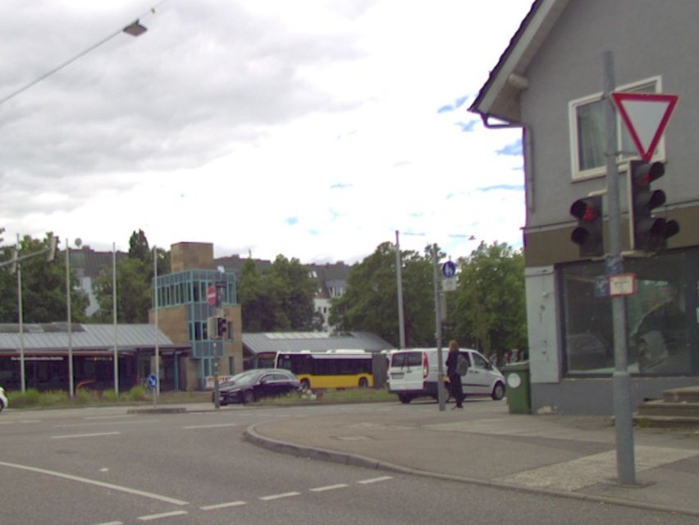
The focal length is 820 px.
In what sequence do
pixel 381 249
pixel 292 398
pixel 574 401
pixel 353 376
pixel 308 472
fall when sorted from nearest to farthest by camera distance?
pixel 308 472 < pixel 574 401 < pixel 292 398 < pixel 353 376 < pixel 381 249

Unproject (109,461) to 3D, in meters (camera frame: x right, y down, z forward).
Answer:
(-3.02, 2.43, 9.85)

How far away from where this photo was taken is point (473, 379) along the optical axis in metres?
30.2

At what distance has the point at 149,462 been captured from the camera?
381 inches

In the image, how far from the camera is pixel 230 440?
12.3m

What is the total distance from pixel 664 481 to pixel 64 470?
247 inches

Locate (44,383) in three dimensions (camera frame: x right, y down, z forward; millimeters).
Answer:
(-16895, 6448, 43124)

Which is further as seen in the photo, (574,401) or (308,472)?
(574,401)

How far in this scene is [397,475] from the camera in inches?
345

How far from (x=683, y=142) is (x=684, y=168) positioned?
1.44 feet

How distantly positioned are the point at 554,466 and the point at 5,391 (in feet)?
81.2

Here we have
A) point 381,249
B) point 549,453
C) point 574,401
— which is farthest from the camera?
point 381,249

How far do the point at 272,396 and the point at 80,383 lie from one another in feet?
68.7

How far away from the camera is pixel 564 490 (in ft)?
26.3

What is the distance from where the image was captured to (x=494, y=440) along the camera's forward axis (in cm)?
1094

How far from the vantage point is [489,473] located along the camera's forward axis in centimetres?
862

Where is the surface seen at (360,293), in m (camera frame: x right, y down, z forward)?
(0.86, 3.03, 80.04)

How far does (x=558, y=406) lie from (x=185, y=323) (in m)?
45.6

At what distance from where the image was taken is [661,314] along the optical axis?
20.9m

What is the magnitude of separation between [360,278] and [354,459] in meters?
69.7

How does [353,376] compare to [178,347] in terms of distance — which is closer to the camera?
[178,347]

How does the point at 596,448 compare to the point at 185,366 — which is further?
the point at 185,366

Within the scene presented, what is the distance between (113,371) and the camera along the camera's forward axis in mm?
40184
